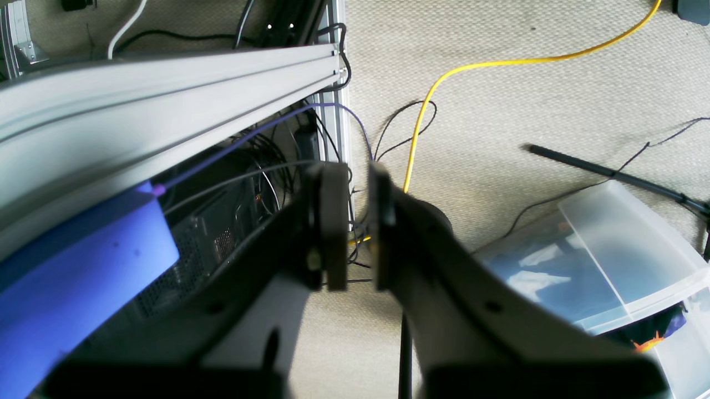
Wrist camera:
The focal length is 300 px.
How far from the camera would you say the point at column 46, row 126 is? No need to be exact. 119 millimeters
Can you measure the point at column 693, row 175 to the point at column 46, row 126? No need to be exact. 920 millimeters
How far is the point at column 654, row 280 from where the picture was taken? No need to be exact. 430 millimeters
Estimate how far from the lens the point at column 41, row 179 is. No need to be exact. 121 millimeters
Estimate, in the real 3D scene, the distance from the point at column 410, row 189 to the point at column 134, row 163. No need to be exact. 587 millimeters
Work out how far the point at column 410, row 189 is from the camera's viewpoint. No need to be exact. 695 millimeters
